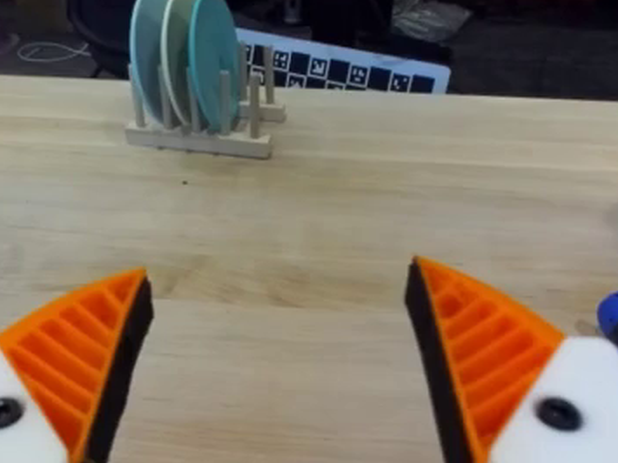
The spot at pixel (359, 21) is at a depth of 1.52 metres.
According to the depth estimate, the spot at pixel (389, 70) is 1.49 metres from the camera.
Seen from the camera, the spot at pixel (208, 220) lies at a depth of 0.47 metres.
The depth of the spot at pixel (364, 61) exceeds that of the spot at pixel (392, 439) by 1.17 metres.
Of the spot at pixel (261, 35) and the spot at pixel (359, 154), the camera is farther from the spot at pixel (261, 35).
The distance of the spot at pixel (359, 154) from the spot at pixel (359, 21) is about 1.06 metres.
